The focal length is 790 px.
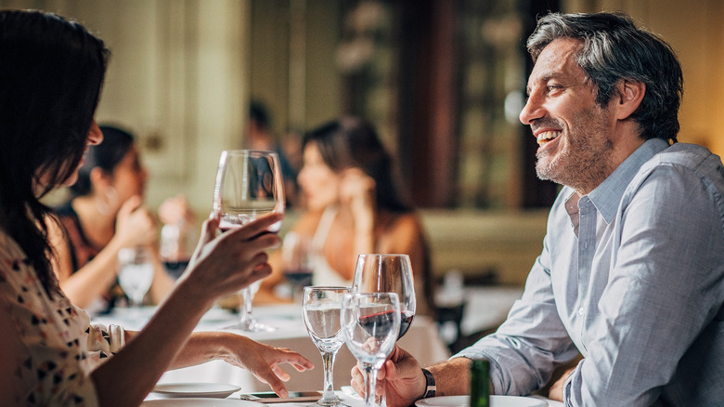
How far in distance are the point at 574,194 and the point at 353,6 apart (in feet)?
17.5

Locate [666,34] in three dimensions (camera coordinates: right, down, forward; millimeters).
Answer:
(2201, -1216, 5680)

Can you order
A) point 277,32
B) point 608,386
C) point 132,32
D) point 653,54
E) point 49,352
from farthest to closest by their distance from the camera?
1. point 277,32
2. point 132,32
3. point 653,54
4. point 608,386
5. point 49,352

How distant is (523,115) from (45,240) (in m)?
1.02

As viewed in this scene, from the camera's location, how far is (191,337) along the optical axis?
136 cm

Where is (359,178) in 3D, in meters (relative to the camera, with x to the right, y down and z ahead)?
(-0.01, -0.12, 3.94)

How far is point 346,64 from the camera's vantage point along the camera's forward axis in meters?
6.75

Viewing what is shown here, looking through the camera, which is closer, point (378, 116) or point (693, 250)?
point (693, 250)

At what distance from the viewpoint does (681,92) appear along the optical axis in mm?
1674

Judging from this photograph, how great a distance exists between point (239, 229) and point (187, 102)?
4.73 meters

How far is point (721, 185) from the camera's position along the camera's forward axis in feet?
4.27

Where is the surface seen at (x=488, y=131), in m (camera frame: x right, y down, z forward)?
(1.06, -0.60, 6.61)

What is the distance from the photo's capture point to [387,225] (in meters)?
3.90

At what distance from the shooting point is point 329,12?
6.75 meters

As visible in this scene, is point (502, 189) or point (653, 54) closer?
point (653, 54)

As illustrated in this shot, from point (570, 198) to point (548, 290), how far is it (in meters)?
0.20

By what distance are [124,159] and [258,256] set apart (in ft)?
8.80

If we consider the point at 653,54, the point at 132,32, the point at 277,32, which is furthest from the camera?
the point at 277,32

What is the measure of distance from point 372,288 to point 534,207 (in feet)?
18.2

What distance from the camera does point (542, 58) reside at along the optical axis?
1710 mm

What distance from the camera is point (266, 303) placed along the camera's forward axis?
3.62 m

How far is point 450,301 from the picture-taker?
4988 mm

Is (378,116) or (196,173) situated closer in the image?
(196,173)
